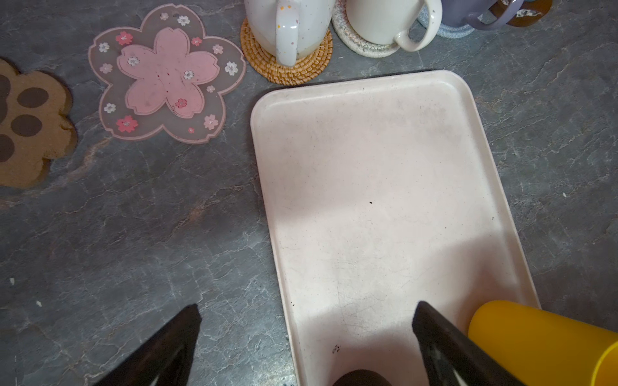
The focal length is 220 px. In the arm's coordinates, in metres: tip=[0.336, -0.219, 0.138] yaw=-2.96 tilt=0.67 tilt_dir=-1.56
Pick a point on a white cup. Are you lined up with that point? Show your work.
White cup: pixel (380, 20)
Spot straight below the gripper: (288, 272)
Gap right in the picture ~ 0.095 m
Gap up in the picture ~ 0.243 m
Picture right, in the arm's axes = (cos(yaw), sin(yaw)) = (cos(-2.96), sin(-2.96)) = (-0.984, -0.181)
Picture up, in the arm's axes = (-sin(yaw), cos(yaw)) = (0.181, -0.984)
Move = gap right * picture right + gap up * picture up = 0.095 * (-0.984, -0.181) + 0.243 * (0.181, -0.984) = (-0.049, -0.256) m
New position = tip + move = (0.336, -0.219) + (-0.049, -0.256) = (0.287, -0.475) m
Length of the move = sqrt((-0.049)**2 + (-0.256)**2) = 0.261 m
Lined up (within 0.02 m)? 0.261 >= 0.02, so no
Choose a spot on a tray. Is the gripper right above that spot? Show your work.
Tray: pixel (391, 225)
Spot straight below the gripper: (288, 272)
Gap right in the picture ~ 0.113 m
Gap up in the picture ~ 0.042 m
Picture right, in the arm's axes = (cos(yaw), sin(yaw)) = (cos(-2.96), sin(-2.96)) = (-0.984, -0.181)
Picture up, in the arm's axes = (-sin(yaw), cos(yaw)) = (0.181, -0.984)
Move = gap right * picture right + gap up * picture up = 0.113 * (-0.984, -0.181) + 0.042 * (0.181, -0.984) = (-0.104, -0.062) m
New position = tip + move = (0.336, -0.219) + (-0.104, -0.062) = (0.232, -0.281) m
Length of the move = sqrt((-0.104)**2 + (-0.062)**2) = 0.121 m
Lined up (within 0.02 m)? 0.121 >= 0.02, so no
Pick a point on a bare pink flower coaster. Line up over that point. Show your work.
Bare pink flower coaster: pixel (168, 68)
Spot straight below the gripper: (288, 272)
Gap right in the picture ~ -0.129 m
Gap up in the picture ~ 0.199 m
Picture right, in the arm's axes = (cos(yaw), sin(yaw)) = (cos(-2.96), sin(-2.96)) = (-0.984, -0.181)
Picture up, in the arm's axes = (-sin(yaw), cos(yaw)) = (0.181, -0.984)
Move = gap right * picture right + gap up * picture up = -0.129 * (-0.984, -0.181) + 0.199 * (0.181, -0.984) = (0.163, -0.172) m
New position = tip + move = (0.336, -0.219) + (0.163, -0.172) = (0.499, -0.391) m
Length of the move = sqrt(0.163**2 + (-0.172)**2) = 0.237 m
Already lined up (within 0.02 m)? 0.237 >= 0.02, so no
